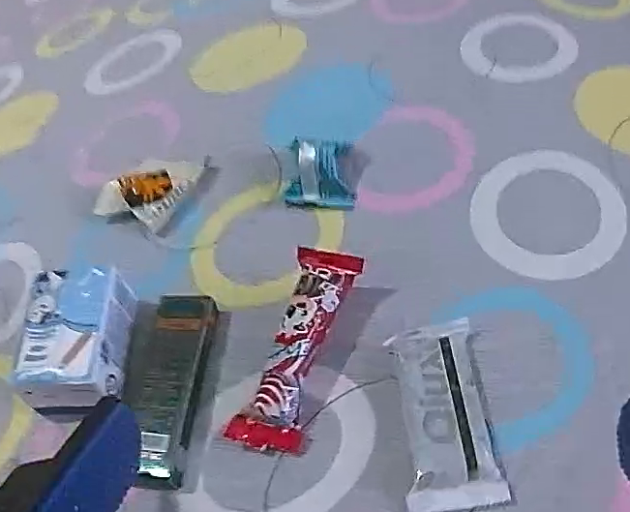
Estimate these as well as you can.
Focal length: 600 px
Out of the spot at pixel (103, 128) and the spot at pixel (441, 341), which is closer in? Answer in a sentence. The nearer one is the spot at pixel (441, 341).
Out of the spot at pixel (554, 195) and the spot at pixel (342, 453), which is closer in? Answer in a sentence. The nearer one is the spot at pixel (342, 453).
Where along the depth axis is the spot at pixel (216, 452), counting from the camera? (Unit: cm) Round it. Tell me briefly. About 31cm from the camera.
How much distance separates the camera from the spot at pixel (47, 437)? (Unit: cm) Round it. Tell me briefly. 34cm from the camera.
